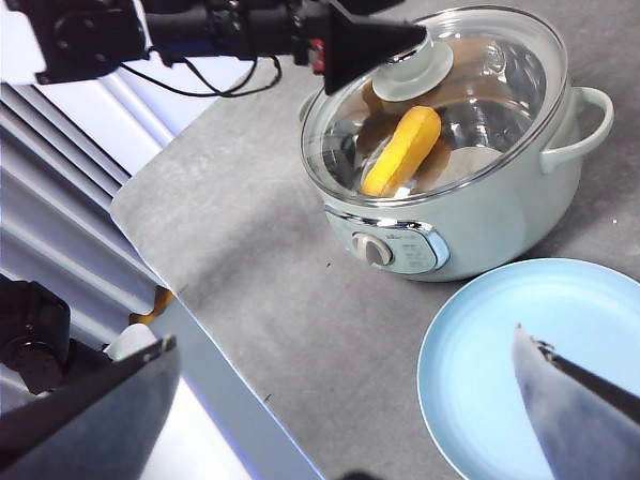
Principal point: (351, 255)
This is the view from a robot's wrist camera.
Give me the signed offset of the stubby yellow cob from the camera along each of the axes x right, y down, z forward, in inches.
2.6, -4.8, 19.1
